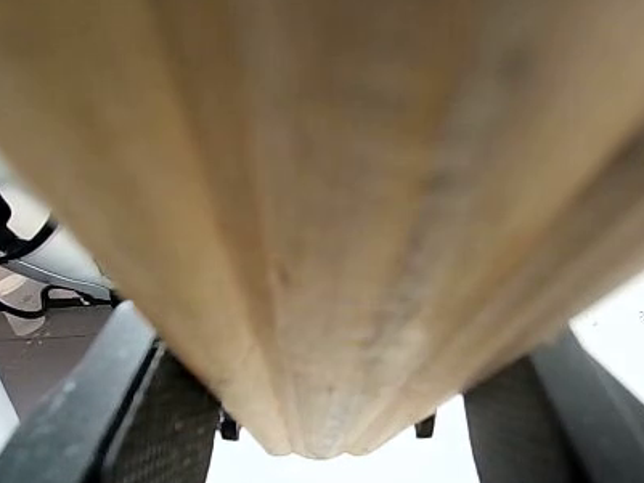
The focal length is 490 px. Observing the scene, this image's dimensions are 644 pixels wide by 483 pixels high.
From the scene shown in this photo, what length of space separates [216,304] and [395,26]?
0.033 m

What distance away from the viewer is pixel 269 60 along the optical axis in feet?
0.114

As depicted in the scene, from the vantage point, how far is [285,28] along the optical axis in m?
0.034

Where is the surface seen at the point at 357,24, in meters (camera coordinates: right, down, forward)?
(0.002, -0.015, 0.033)

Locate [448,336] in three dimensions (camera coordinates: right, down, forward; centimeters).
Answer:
(1.4, 1.1, 5.4)

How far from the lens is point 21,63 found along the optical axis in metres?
0.036

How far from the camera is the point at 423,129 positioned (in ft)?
0.116

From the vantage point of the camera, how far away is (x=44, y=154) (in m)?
0.040

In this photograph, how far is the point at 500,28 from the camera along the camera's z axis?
32 millimetres

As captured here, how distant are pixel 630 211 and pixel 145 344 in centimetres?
5.8

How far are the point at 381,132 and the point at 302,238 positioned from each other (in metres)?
0.012

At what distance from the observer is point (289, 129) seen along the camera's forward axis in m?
0.036

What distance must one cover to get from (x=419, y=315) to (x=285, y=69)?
0.089 ft

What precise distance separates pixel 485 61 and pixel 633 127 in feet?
0.040

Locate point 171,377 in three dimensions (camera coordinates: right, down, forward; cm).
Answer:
(-2.1, 1.9, 6.8)

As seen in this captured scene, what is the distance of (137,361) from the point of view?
0.212 ft

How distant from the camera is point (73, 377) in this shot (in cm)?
6.7
